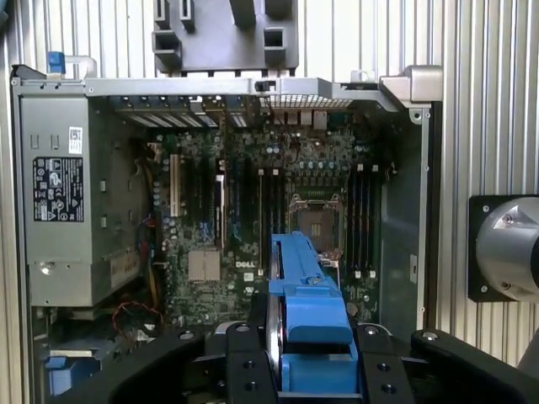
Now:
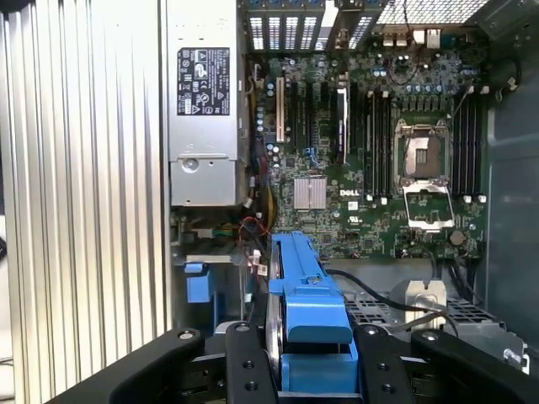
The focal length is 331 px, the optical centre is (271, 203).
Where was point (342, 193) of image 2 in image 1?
[238, 264]
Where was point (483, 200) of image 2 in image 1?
[372, 275]
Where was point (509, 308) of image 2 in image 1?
hidden
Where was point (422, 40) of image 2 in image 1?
[309, 122]
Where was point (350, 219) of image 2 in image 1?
[246, 289]
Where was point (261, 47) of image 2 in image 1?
[154, 125]
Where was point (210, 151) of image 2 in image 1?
[66, 255]
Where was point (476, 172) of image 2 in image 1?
[369, 246]
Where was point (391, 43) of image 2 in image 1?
[281, 121]
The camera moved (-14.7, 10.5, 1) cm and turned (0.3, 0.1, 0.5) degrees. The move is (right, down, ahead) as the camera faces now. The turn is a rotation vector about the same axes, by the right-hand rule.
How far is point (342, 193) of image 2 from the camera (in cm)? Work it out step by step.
Match in image 1: (238, 264)
Lens distortion: small
With the camera's turn undone = (238, 264) rotated by (-0.3, -0.1, -0.5) degrees = (238, 266)
Disparity in x = 238 - 342 = -104 px
Pixels from centre = 238 - 271 = -33 px
Depth = (focal length * move right - pixels from centre * move ahead) / disparity = (331 * (-14.7) - (-33) * 1) / (-104) = (-4865.7 - (-33)) / (-104) = -4832.7 / (-104) = 46.5 cm
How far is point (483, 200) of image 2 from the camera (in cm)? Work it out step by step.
Match in image 1: (372, 275)
Lens distortion: small
With the camera's turn undone = (372, 275) rotated by (-0.3, -0.1, -0.5) degrees = (372, 276)
Disparity in x = 372 - 483 = -111 px
Pixels from centre = 372 - 271 = 101 px
Depth = (focal length * move right - pixels from centre * move ahead) / disparity = (331 * (-14.7) - 101 * 1) / (-111) = (-4865.7 - 101) / (-111) = -4966.7 / (-111) = 44.7 cm
